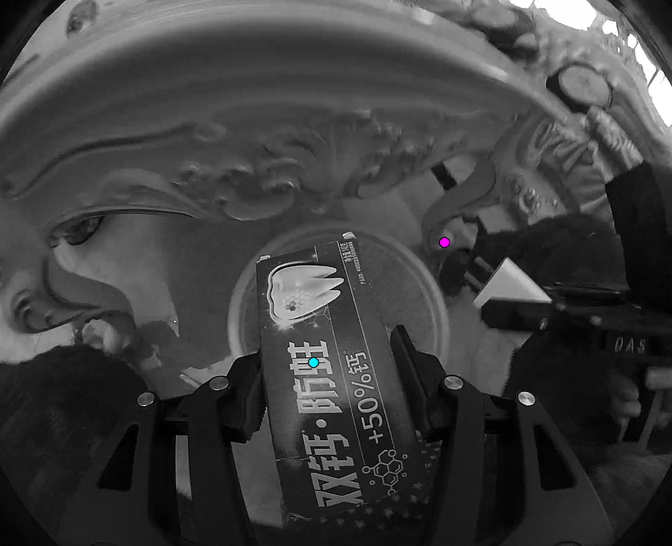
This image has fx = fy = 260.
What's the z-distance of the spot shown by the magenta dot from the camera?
564 mm
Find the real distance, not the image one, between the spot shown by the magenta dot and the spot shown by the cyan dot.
562 mm
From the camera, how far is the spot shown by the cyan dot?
76 mm
